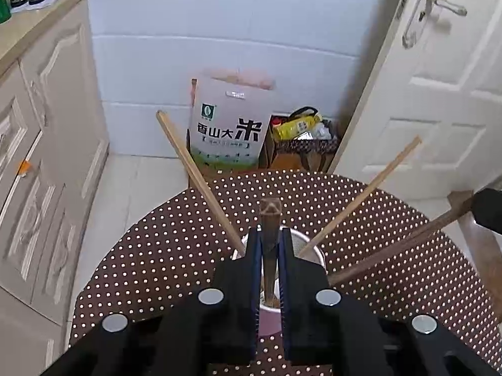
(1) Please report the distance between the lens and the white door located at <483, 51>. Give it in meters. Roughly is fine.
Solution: Maybe 0.74 m.
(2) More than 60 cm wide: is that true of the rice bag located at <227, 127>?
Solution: No
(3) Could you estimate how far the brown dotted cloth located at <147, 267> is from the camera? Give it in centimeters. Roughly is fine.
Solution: Its depth is about 30 cm.
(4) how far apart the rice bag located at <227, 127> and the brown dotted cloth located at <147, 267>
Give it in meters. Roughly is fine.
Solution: It comes to 0.69 m.
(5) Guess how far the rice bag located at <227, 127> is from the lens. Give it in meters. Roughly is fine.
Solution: Looks like 0.95 m.
